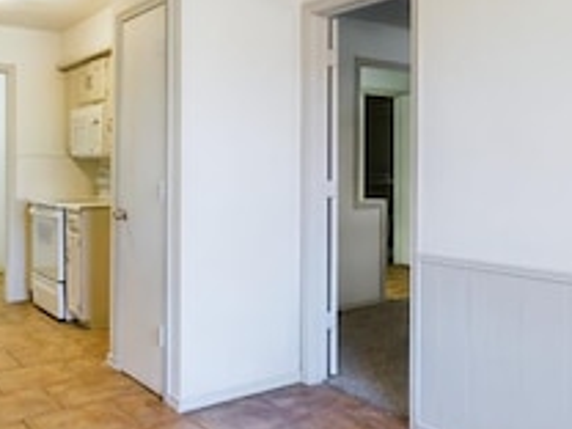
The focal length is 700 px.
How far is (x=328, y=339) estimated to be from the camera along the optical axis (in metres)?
3.89

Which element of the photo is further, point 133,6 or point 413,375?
point 133,6

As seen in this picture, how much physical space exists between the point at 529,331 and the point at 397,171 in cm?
568

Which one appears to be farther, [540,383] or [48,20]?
[48,20]

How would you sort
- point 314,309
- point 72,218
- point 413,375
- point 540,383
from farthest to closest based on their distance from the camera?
point 72,218, point 314,309, point 413,375, point 540,383

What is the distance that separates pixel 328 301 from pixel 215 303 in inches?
27.0

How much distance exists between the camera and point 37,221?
19.5 ft

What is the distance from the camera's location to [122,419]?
130 inches

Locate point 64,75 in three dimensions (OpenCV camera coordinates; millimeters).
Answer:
(-1923, -1206, 6367)

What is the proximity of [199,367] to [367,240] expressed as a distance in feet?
9.58

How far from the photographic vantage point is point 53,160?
251 inches

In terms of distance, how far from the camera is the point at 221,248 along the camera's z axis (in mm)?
3550

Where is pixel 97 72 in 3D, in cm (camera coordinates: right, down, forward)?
(-145, -109, 562)

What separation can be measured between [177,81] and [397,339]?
2417 millimetres

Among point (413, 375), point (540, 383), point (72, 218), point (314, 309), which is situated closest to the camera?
point (540, 383)

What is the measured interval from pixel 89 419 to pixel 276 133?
66.9 inches

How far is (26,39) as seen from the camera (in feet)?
20.5

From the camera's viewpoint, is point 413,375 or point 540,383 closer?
point 540,383

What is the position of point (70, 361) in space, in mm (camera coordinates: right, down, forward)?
(-1294, 908, 4299)

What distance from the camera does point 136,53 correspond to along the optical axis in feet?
12.7

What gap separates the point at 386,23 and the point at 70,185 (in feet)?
10.3

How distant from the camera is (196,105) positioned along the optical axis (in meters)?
3.46

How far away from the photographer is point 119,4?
4054 mm
